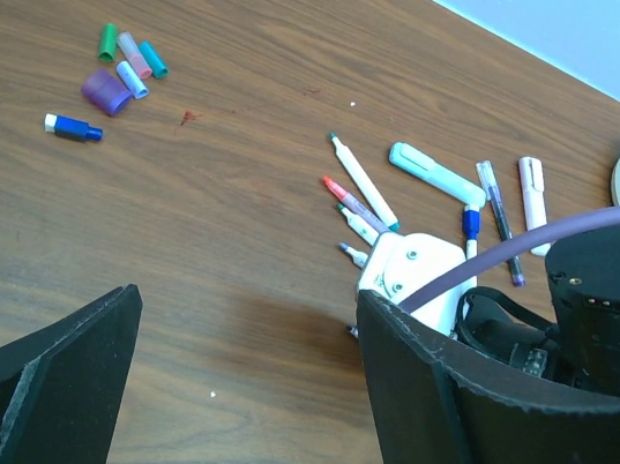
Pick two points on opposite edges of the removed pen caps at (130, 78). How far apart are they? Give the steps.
Physical size ~ 3.4 cm
Endpoints: (119, 62), (143, 97)
Size in pixels = sqrt((143 - 119)**2 + (97 - 62)**2) = 42 px
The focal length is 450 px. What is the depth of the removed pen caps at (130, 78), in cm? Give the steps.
Depth = focal length * physical size / size in pixels = 450 * 3.4 / 42 = 36.4 cm
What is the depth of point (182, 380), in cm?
32.2
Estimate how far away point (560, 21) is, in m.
0.569
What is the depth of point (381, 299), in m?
0.131
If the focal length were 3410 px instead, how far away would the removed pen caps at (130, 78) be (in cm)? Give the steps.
Depth = focal length * physical size / size in pixels = 3410 * 3.4 / 42 = 276.0 cm
